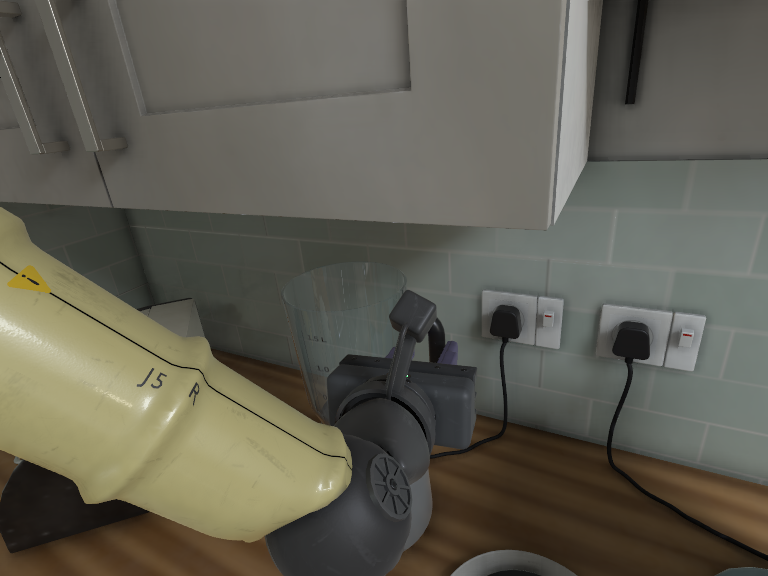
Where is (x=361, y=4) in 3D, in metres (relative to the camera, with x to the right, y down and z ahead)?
(-0.016, -0.201, 0.310)

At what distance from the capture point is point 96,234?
0.987m

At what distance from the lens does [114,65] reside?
43.4 cm

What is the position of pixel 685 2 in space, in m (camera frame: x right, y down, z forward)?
(0.318, -0.301, 0.462)

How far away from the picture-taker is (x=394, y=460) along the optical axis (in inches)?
9.01

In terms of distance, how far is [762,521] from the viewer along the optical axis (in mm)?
566

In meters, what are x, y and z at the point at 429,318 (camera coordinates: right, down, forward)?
(0.029, 0.019, 0.278)

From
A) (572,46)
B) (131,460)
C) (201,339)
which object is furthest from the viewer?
(572,46)

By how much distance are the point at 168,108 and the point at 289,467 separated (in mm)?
395

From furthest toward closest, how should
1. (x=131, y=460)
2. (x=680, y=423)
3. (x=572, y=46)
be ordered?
1. (x=680, y=423)
2. (x=572, y=46)
3. (x=131, y=460)

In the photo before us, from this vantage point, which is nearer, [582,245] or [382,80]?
[382,80]

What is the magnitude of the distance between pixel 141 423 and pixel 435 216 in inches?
9.77

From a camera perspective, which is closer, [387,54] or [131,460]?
[131,460]

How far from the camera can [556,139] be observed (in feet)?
0.966

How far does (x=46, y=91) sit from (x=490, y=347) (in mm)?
687

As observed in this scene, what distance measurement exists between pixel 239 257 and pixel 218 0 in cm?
61.0

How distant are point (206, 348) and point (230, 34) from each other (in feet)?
1.012

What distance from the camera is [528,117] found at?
28.3 centimetres

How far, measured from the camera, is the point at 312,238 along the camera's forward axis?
81.0cm

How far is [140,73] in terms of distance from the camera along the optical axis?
43.2 centimetres

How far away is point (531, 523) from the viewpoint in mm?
590

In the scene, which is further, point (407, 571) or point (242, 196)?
point (407, 571)

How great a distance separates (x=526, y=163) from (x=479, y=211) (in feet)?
0.154
